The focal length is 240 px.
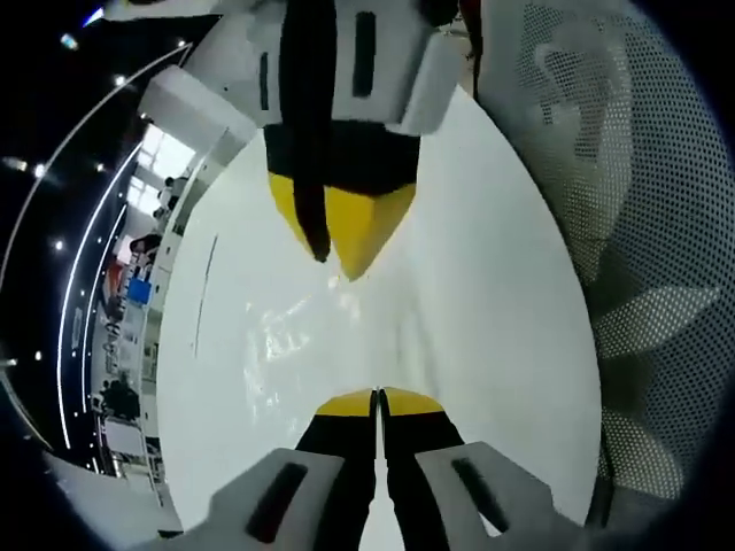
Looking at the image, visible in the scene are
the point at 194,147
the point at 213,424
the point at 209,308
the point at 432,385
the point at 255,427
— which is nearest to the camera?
the point at 432,385

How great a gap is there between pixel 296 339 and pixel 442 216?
7.02 inches

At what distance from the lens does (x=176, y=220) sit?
6.827 feet

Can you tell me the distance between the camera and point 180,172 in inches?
139.07

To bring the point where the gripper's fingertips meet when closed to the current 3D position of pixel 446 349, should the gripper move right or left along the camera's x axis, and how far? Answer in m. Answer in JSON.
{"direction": "right", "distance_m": 0.052}

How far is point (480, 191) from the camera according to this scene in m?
0.175

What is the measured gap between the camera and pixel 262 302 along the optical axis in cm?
28.4

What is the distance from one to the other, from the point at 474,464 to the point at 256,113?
13.5 centimetres

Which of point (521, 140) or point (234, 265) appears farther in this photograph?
point (234, 265)

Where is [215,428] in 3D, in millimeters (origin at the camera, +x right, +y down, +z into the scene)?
(-255, 248, 272)

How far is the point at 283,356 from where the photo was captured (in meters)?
0.232

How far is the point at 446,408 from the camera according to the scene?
0.137 m

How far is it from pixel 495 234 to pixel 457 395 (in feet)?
0.376

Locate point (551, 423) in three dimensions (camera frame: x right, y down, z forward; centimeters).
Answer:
(10.9, 8.9, 9.5)

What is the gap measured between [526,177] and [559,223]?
48 mm

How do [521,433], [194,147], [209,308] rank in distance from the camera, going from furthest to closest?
[194,147] > [209,308] > [521,433]

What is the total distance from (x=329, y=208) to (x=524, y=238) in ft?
0.455

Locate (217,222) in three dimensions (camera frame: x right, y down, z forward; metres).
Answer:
(-0.411, -0.143, 0.538)

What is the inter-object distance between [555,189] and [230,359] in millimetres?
420

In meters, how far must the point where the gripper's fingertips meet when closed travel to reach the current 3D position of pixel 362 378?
0.061

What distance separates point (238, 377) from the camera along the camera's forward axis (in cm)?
26.8

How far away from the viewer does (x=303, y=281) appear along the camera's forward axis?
25.1cm

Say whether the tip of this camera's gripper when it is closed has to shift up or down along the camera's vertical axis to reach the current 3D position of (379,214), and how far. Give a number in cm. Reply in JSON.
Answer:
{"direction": "up", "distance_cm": 6.9}

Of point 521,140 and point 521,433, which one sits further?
point 521,140

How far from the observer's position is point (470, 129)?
20.1cm

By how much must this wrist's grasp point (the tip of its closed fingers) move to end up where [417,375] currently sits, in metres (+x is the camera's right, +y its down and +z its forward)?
(0.034, 0.019, 0.031)

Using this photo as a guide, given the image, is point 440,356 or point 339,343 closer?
point 440,356
